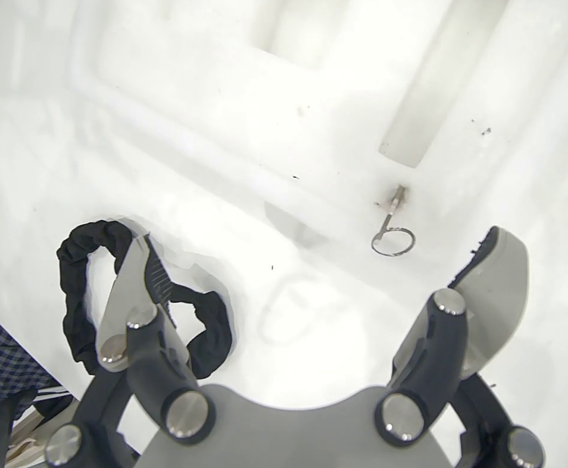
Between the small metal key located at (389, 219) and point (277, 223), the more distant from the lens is point (277, 223).
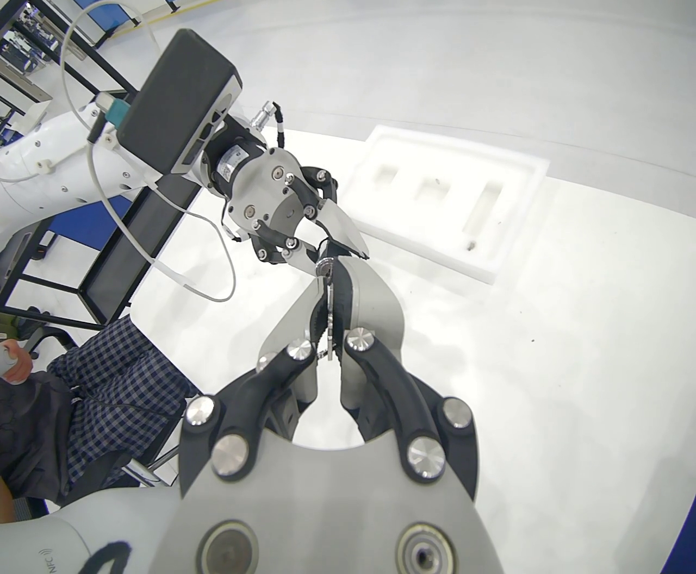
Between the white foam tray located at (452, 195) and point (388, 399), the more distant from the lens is the white foam tray located at (452, 195).
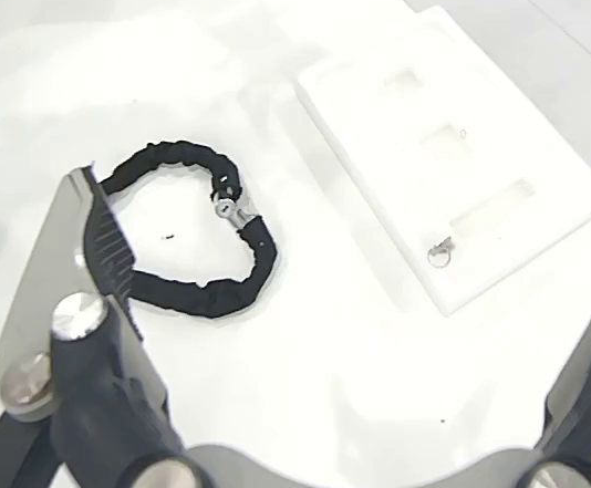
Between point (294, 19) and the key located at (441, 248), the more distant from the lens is point (294, 19).
